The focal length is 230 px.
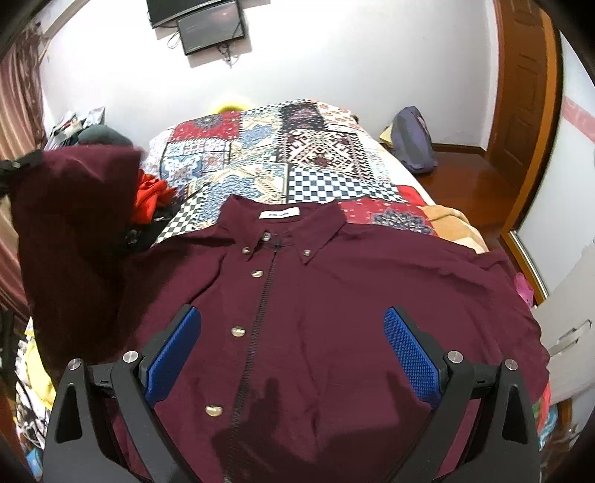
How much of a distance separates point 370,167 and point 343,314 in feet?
1.392

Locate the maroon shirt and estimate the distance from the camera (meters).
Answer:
(335, 297), 0.257 meters

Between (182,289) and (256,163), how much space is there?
326 millimetres

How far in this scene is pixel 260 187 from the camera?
428 millimetres

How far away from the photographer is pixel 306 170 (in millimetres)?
467

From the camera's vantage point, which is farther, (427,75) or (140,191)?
(427,75)

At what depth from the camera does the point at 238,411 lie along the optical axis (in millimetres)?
139

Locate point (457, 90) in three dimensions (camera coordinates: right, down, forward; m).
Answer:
(1.266, -1.182, 1.077)

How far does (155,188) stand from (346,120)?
0.620 m

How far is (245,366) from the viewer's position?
187 millimetres

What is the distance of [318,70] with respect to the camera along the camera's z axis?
111.1 centimetres

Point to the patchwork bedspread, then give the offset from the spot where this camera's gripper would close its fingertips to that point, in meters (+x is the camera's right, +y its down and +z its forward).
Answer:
(298, 156), offset (0.019, -0.266, 0.423)

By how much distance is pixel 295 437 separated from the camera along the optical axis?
123mm

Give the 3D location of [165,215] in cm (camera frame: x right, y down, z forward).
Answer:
(-26.6, -6.7, 43.5)

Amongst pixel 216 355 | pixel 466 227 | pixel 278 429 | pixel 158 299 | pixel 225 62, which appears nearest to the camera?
pixel 278 429

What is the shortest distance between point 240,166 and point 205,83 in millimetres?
1168

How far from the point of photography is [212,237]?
1.087ft

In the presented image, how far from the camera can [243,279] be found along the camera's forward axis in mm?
287

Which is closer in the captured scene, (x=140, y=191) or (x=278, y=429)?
(x=278, y=429)
